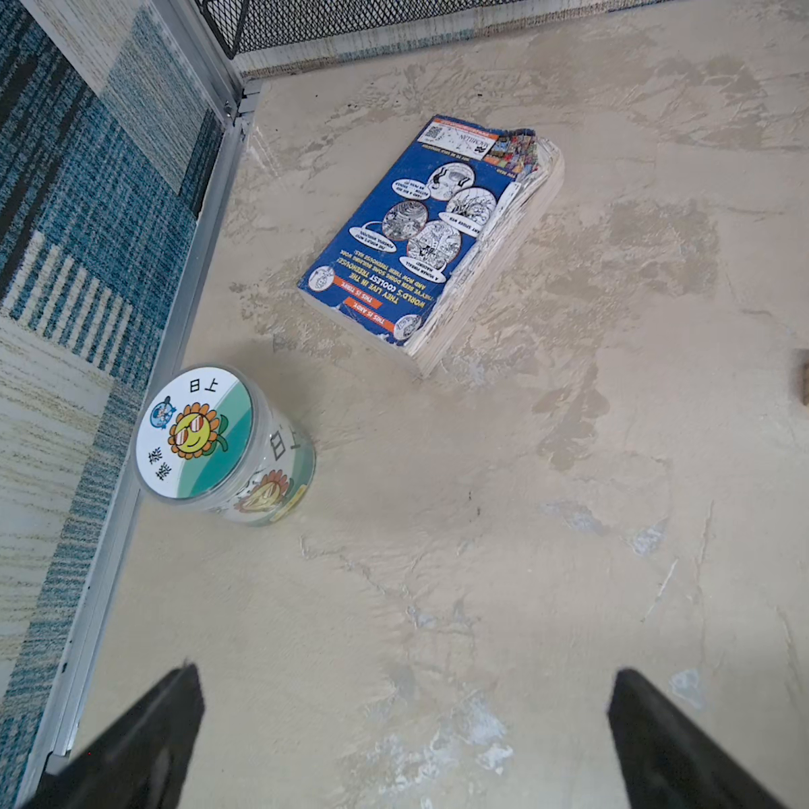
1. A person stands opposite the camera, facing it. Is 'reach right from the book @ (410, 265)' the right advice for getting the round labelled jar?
yes
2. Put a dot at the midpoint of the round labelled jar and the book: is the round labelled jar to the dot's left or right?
left
